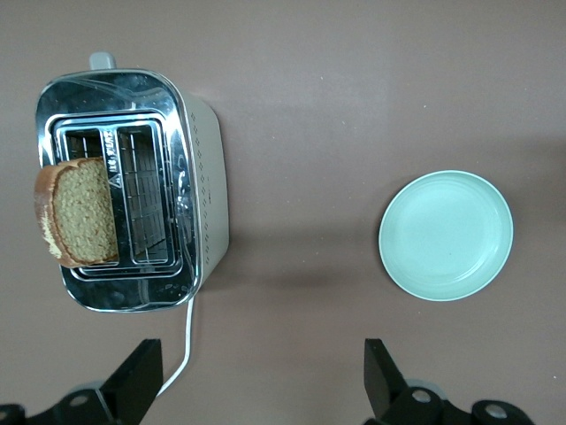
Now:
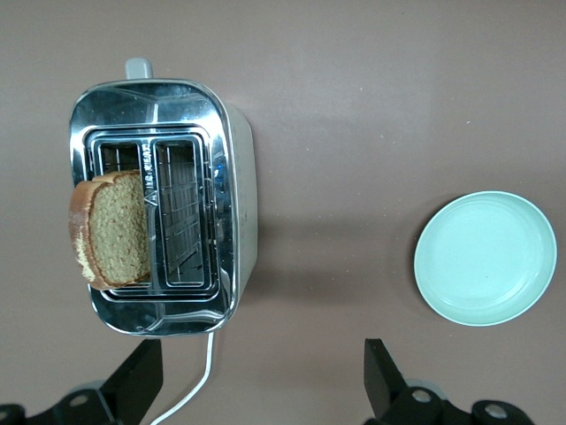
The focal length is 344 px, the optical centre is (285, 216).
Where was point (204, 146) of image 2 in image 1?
[162, 131]
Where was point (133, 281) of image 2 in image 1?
[102, 260]
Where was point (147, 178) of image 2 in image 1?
[110, 162]
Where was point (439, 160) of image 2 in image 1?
[399, 144]
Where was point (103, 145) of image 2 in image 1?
[69, 133]
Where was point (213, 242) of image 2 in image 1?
[175, 220]
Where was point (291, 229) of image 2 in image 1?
[261, 215]
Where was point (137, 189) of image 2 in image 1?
[103, 174]
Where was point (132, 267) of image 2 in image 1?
[100, 247]
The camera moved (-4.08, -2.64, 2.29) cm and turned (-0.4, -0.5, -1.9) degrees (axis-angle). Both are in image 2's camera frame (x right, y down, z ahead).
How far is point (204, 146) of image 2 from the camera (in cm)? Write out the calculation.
In image 1: (162, 131)
Lens distortion: small
Corrected for the turn = (162, 131) rotated by (0.4, 0.5, 1.9) degrees = (168, 125)
Shift in x = 168 - 204 = -36 px
Pixels from centre = 168 - 285 = -117 px
Depth = (focal length * move right - pixels from centre * move ahead) / shift = (344 * (-4.08) - (-117) * 2.29) / (-36) = (-1403.52 - (-267.93)) / (-36) = -1135.59 / (-36) = 31.5 cm
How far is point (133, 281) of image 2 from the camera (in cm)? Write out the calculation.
In image 1: (102, 260)
Lens distortion: small
Corrected for the turn = (102, 260) rotated by (0.4, 0.5, 1.9) degrees = (105, 251)
Shift in y = 251 - 281 = -30 px
Pixels from centre = 251 - 216 = 35 px
Depth = (focal length * move down - pixels from centre * move ahead) / shift = (344 * (-2.64) - 35 * 2.29) / (-30) = (-908.16 - 80.15) / (-30) = -988.31 / (-30) = 32.9 cm
